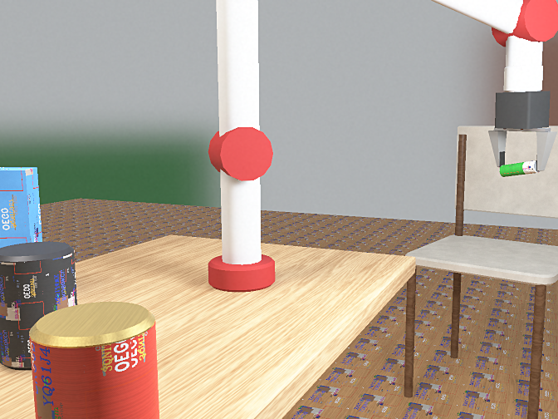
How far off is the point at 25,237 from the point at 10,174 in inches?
3.27

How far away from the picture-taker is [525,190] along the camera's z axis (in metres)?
1.874

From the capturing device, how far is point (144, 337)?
352 mm

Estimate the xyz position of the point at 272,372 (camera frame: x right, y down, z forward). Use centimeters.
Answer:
(-0.6, 15.2, 53.8)

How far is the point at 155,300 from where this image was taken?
76.2 cm

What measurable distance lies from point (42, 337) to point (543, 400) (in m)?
1.802

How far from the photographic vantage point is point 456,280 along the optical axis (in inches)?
80.79

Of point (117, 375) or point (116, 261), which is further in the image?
point (116, 261)

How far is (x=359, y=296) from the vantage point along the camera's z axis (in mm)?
767

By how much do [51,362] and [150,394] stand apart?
0.064 metres

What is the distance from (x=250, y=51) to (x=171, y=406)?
18.74 inches

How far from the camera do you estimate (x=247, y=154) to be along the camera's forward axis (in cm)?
77.2

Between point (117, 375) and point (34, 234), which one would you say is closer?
point (117, 375)

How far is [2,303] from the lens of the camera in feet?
1.781

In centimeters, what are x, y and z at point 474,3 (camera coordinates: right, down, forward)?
(29.9, -31.4, 86.5)

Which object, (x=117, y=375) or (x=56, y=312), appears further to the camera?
(x=56, y=312)

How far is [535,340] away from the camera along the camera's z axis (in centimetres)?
153.0
